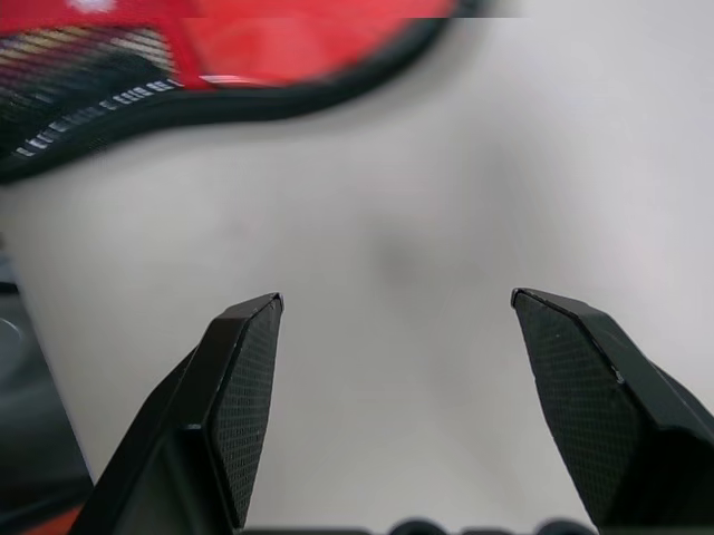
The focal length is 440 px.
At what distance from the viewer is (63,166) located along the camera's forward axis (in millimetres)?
189

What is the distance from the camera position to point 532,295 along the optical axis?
0.318 ft

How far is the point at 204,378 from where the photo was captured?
0.066 meters

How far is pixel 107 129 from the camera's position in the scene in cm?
18.5

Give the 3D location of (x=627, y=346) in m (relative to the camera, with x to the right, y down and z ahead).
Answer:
(0.044, 0.013, 0.070)

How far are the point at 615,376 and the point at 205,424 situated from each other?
60mm

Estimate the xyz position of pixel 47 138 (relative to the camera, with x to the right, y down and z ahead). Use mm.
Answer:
(-127, -54, 182)

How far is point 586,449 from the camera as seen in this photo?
7.2 centimetres

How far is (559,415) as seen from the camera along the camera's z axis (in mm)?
82

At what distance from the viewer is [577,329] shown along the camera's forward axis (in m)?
0.075

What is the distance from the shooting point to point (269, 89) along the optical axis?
187mm

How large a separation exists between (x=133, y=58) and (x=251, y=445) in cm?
17.6

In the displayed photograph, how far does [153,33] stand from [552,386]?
0.199m

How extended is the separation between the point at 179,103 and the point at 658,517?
200mm

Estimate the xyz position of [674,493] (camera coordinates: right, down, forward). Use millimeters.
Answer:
(43, 30, 58)

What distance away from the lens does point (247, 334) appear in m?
0.075

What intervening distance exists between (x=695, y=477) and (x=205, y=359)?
0.070 meters
